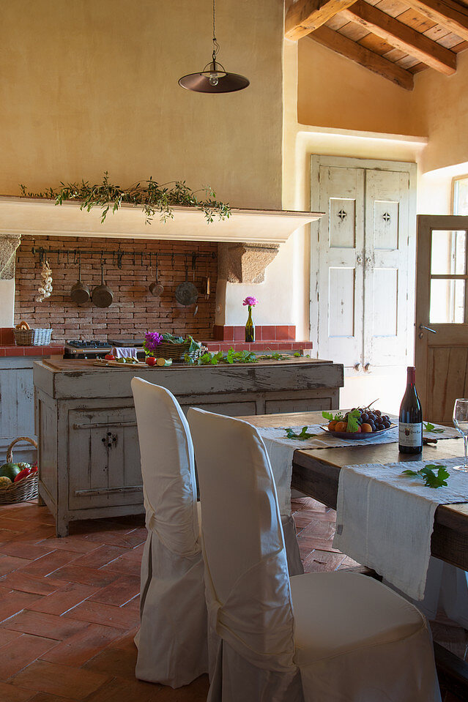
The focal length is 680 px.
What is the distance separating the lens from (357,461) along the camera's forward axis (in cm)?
222

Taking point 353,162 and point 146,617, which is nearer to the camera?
point 146,617

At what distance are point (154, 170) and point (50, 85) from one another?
1085 millimetres

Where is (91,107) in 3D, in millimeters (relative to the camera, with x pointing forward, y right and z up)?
(5759, -1209, 2069)

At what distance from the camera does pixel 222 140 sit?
6172 mm

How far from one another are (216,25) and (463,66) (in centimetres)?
244

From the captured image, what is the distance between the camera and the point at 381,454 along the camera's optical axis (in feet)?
7.68

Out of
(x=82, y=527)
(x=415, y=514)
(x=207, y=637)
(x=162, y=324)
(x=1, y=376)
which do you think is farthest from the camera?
(x=162, y=324)

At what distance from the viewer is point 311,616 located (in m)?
1.82

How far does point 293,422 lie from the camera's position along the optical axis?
2914 mm

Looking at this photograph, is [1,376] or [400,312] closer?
[1,376]

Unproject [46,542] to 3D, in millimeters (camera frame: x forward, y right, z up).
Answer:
(3746, -1031, -1051)

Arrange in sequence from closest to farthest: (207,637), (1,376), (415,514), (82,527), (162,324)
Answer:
(415,514)
(207,637)
(82,527)
(1,376)
(162,324)

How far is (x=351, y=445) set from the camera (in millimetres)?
2459

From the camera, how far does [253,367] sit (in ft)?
13.6

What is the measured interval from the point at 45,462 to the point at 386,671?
9.28ft

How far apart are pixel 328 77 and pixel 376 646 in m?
6.59

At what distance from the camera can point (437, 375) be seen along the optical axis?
642 cm

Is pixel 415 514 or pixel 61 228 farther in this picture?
pixel 61 228

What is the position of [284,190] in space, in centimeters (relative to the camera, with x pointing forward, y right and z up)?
(697, 52, 165)

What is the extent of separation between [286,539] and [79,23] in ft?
16.3

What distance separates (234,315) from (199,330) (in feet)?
1.48

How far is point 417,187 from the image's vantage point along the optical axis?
7.34 m
